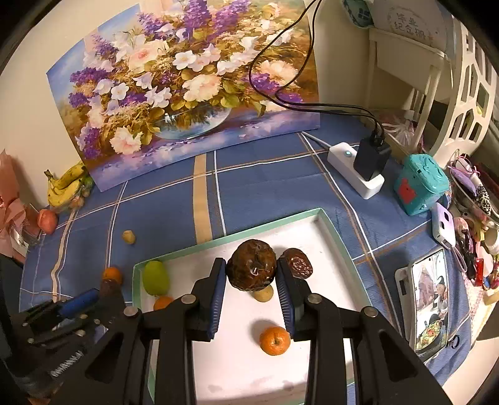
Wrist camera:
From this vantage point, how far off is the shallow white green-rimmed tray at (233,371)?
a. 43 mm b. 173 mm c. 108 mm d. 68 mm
b
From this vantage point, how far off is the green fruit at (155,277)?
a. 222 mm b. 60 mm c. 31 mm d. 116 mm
a
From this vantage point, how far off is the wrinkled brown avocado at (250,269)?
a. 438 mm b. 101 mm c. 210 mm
b
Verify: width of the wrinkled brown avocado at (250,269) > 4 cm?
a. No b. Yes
a
